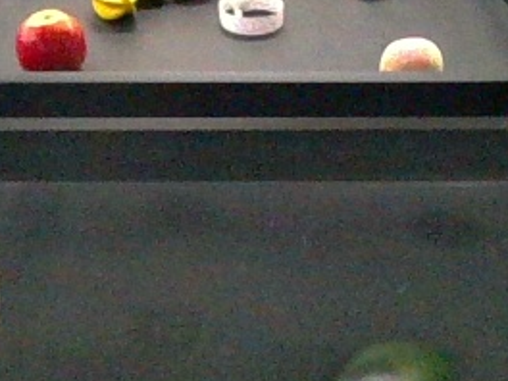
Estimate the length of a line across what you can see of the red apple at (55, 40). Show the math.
Physical size ≈ 8.9 cm
Opposite edges: (18, 40), (85, 40)
Apparent size = 85 - 18 = 67 px
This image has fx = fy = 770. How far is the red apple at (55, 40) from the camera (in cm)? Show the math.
Distance = focal length × physical size / apparent size = 770 × 8.9 / 67 = 102.3 cm
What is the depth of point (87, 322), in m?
0.69
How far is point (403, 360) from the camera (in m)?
0.59
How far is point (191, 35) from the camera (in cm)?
115.8
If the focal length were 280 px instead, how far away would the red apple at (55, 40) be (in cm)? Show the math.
Distance = focal length × physical size / apparent size = 280 × 8.9 / 67 = 37.2 cm
